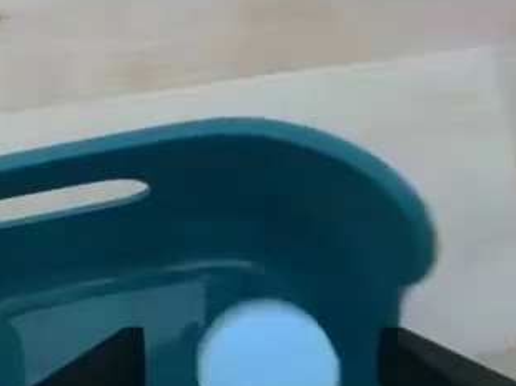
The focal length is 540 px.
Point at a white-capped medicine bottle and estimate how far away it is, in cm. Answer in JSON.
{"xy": [265, 370], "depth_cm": 10.0}
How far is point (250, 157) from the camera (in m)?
0.095
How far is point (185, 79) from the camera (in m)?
0.172
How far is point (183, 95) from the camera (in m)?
0.171
